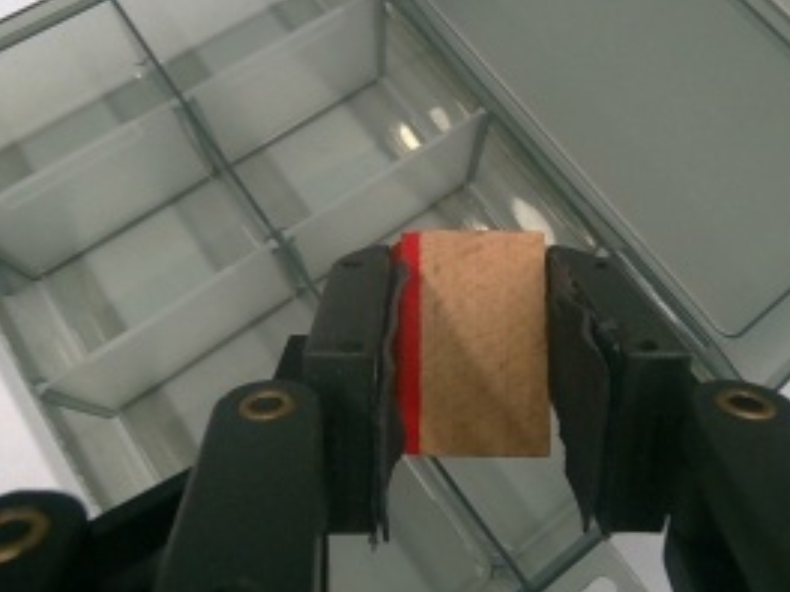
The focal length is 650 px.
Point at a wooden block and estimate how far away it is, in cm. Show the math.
Position in the image: (471, 309)
Opposite edges: (470, 233), (475, 455)
Span in the image = sqrt((475 - 470)^2 + (455 - 233)^2) = 222 px
True span: about 3.0 cm
Depth = focal length * true span / span in the image = 650 * 3.0 / 222 = 8.8 cm
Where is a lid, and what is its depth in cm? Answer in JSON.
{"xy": [761, 153], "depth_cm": 21.2}
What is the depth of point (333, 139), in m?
0.213
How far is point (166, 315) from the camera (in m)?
0.150
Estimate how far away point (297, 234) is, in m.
0.160
